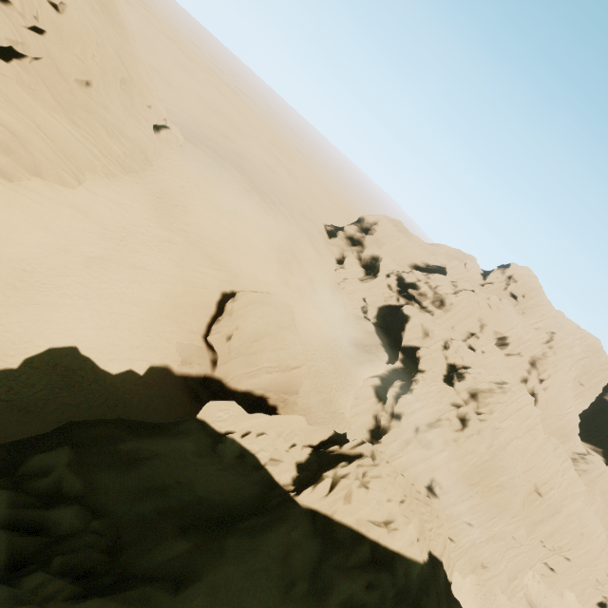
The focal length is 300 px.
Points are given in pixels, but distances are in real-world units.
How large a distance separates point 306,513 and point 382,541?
295 cm

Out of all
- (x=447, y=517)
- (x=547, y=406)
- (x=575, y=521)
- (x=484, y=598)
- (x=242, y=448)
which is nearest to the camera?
(x=242, y=448)

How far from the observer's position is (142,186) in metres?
27.2

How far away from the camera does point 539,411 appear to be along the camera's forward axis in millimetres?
39594

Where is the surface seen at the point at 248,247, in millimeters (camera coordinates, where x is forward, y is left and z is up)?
(35375, 6467, 6578)

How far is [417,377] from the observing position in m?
38.9

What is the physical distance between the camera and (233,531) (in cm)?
947

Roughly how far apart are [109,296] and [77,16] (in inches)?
802

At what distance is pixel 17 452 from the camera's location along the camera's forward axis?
8570 millimetres

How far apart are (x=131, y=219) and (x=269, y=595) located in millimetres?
25548

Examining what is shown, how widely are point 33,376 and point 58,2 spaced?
24.0m

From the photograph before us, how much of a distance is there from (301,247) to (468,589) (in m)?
47.3

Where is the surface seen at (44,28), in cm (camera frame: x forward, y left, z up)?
(2002, 1711, 1811)

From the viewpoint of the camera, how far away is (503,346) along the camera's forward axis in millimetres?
53000

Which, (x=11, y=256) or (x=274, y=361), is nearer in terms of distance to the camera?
(x=11, y=256)

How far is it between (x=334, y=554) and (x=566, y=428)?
2180 inches

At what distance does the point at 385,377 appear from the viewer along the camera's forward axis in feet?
134

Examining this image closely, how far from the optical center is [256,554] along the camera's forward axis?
9.20 meters

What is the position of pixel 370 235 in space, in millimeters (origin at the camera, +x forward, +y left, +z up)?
(77375, -16805, 17530)

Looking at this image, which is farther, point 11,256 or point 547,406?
point 547,406

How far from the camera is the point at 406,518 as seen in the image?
12508mm

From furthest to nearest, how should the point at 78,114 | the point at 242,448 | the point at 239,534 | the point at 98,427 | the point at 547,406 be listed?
the point at 547,406, the point at 78,114, the point at 242,448, the point at 98,427, the point at 239,534

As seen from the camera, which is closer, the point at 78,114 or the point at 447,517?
the point at 78,114
